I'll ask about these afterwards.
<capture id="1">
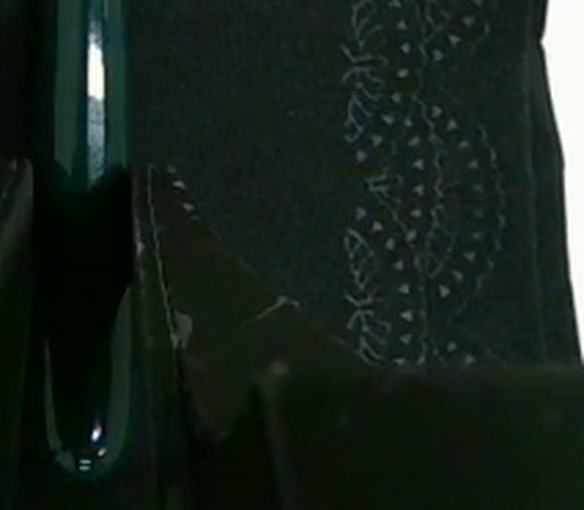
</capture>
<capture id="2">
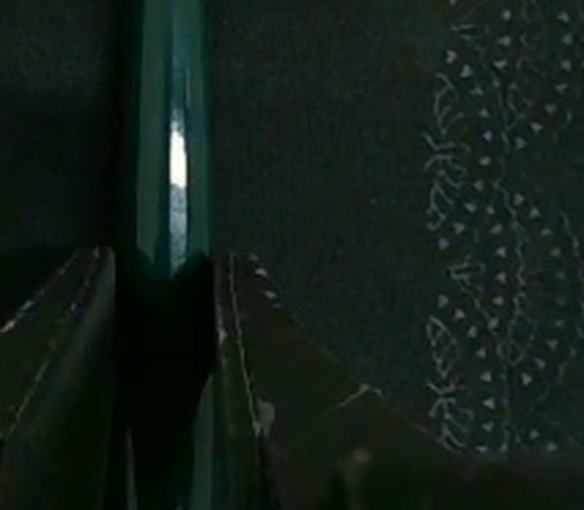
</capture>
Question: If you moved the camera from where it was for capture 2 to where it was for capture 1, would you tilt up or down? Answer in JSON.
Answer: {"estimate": "down"}

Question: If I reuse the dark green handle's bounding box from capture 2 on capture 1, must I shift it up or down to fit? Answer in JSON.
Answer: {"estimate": "up"}

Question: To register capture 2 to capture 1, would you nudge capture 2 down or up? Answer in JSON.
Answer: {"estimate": "up"}

